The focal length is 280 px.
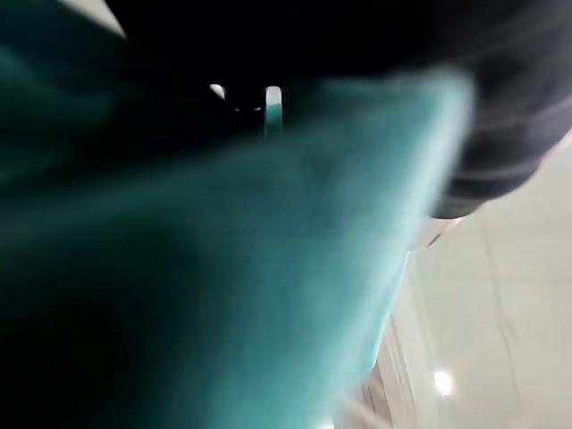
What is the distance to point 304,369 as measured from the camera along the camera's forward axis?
5.5 centimetres

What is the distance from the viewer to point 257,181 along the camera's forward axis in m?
0.056

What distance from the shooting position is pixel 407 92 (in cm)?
6.3

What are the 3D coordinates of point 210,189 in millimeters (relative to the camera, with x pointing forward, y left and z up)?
(55, 16, 8)

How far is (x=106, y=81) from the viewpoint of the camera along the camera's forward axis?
65 millimetres

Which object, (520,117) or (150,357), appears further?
(520,117)

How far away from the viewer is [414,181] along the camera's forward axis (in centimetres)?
6.4

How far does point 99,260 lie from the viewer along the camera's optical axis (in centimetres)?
5.0

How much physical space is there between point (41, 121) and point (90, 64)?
0.018 meters

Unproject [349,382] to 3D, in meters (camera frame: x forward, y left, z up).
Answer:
(0.064, -0.013, -0.035)

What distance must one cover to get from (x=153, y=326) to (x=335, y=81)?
0.065 meters

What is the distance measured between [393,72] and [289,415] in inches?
2.94

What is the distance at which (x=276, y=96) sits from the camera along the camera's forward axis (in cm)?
7.1

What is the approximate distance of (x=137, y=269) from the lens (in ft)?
0.165

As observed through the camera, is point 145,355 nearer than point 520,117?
Yes

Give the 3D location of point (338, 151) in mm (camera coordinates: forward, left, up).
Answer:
(62, -10, 18)

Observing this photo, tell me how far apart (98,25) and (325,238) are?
0.239ft

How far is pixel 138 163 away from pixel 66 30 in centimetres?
3.5

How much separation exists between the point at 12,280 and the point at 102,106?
0.133ft

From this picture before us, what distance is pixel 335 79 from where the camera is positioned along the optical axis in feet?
0.218
